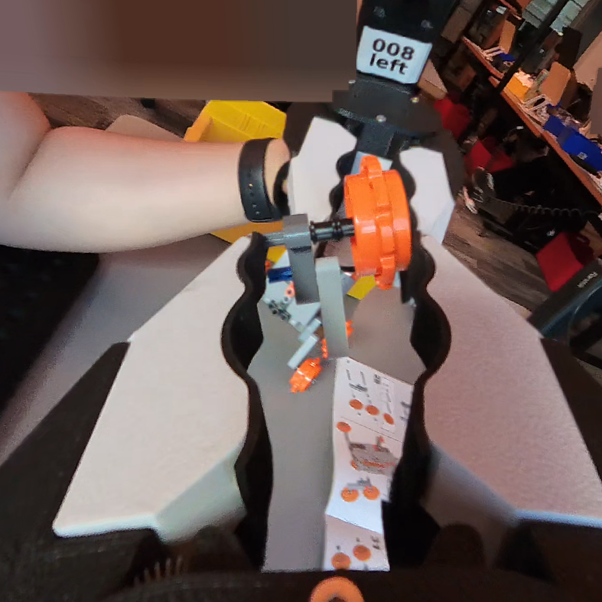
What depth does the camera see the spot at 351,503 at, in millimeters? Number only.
403
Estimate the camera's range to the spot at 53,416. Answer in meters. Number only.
0.082
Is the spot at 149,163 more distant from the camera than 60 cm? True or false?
false
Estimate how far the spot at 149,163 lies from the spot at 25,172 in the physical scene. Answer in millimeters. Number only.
88
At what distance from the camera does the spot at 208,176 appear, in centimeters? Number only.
34.8
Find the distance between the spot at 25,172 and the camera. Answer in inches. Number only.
14.1
